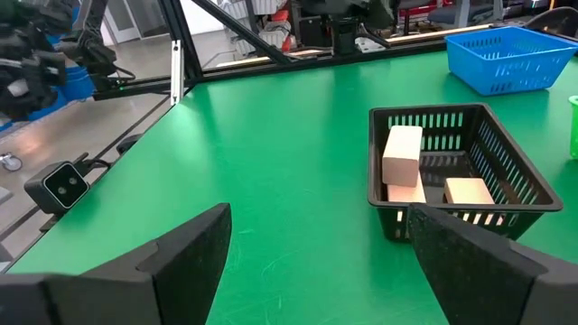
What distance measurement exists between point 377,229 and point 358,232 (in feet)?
0.052

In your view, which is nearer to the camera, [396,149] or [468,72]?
[396,149]

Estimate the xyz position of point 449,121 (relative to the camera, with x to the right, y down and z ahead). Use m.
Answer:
(0.161, -0.042, 0.293)

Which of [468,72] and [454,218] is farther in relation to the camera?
[468,72]

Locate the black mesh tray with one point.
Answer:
(433,122)

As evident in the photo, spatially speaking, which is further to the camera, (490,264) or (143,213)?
(143,213)

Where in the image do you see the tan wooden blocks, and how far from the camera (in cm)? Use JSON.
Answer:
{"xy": [403, 155], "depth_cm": 23.5}

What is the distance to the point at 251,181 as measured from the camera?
32.9 centimetres

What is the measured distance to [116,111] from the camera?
10.936ft

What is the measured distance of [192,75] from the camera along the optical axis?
26.43 inches

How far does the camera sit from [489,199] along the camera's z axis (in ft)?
0.750

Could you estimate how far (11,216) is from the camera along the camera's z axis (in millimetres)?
1916

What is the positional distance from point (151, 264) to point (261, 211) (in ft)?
0.739

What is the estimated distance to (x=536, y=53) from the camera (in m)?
0.357

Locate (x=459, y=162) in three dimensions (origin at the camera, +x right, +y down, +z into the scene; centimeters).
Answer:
(17.2, -0.1, 29.5)

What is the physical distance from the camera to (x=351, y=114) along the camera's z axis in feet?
1.410

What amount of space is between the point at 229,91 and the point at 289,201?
1.250ft

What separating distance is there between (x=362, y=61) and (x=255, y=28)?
2026 mm

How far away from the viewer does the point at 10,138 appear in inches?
121.88
